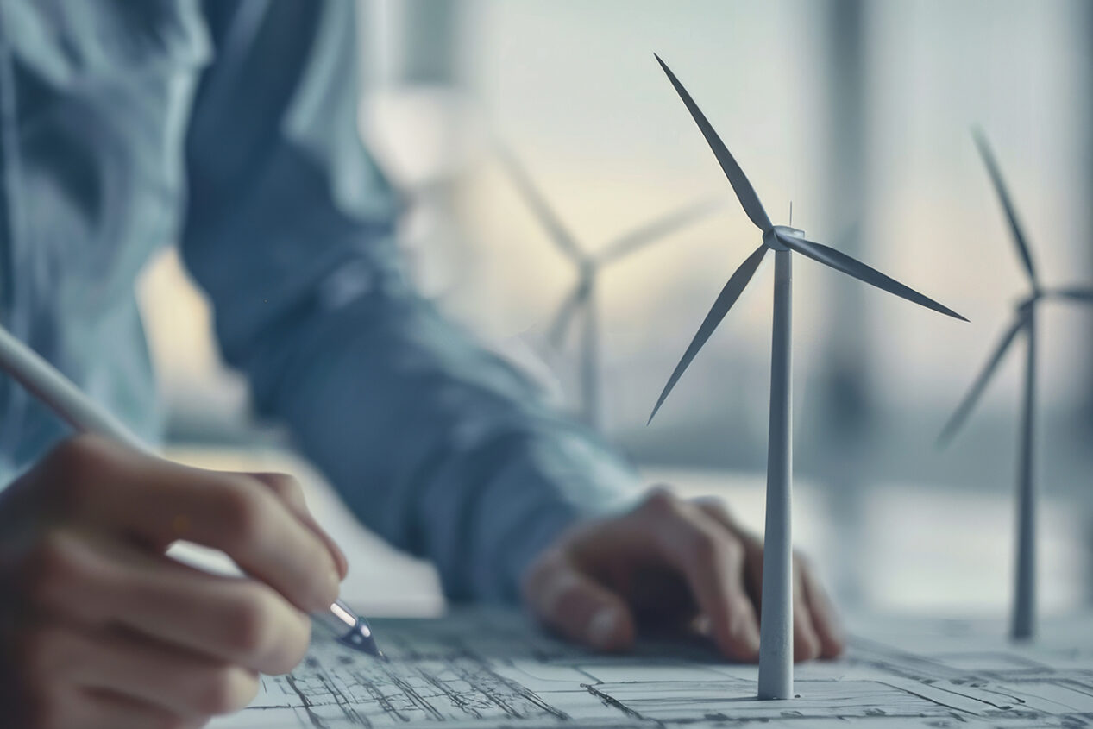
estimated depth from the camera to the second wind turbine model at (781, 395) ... 0.39 m
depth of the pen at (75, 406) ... 0.38 m
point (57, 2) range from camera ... 0.59 m
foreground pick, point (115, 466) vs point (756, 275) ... Point (115, 466)
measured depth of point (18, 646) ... 0.34 m
